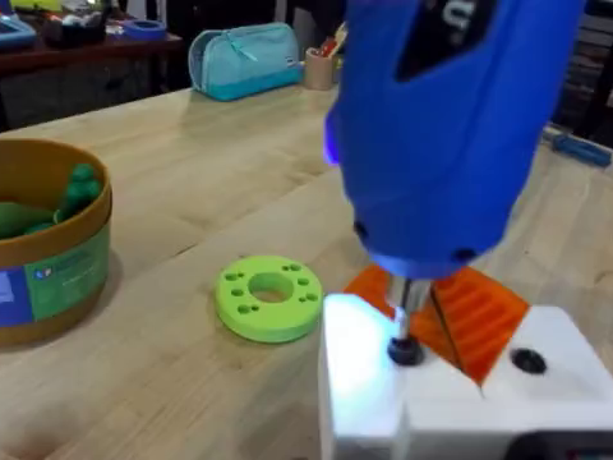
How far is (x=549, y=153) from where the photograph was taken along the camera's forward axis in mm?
716

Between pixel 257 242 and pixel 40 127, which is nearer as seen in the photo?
pixel 257 242

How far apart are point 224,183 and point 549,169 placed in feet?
1.543

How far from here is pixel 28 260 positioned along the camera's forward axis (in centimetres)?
27.0

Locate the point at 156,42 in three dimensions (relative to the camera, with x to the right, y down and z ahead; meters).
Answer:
(-0.434, -0.540, 1.346)

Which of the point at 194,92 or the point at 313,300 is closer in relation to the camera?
the point at 313,300

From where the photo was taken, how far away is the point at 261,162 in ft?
1.848

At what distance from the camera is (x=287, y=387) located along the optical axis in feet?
1.046

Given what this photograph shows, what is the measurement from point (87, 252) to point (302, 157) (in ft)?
1.105

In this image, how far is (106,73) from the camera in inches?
103.68

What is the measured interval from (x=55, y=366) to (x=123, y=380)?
0.150ft

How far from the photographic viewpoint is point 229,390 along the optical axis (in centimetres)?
31.0

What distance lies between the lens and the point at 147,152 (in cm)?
54.4

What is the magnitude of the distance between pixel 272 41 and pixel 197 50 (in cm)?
13.1

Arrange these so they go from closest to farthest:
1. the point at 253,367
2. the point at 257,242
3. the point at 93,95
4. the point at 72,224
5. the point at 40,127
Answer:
the point at 72,224 < the point at 253,367 < the point at 257,242 < the point at 40,127 < the point at 93,95

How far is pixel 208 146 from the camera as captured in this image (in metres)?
0.580

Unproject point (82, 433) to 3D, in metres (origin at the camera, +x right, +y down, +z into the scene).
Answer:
(-0.132, 0.120, 0.273)

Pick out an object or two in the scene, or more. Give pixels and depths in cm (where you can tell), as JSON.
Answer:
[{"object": "lime-green disc", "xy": [271, 297], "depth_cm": 37.8}, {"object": "white holder", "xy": [461, 385]}, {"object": "bucket", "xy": [8, 243], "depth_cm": 25.6}, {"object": "green vegetable", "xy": [21, 211], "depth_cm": 32.6}]
